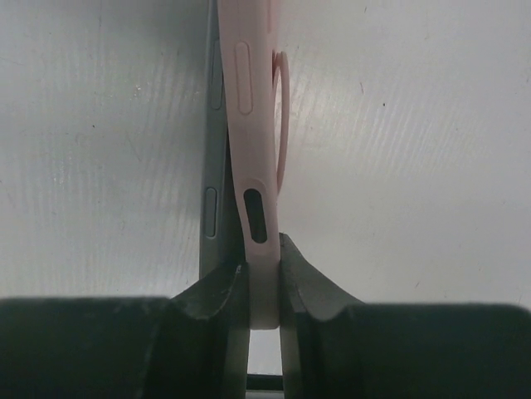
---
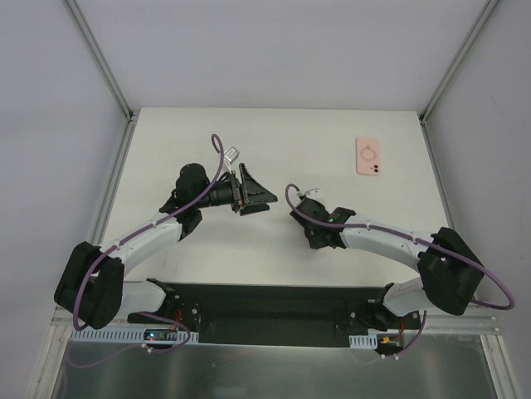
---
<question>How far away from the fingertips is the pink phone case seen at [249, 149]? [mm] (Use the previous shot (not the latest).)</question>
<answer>about 60 millimetres</answer>
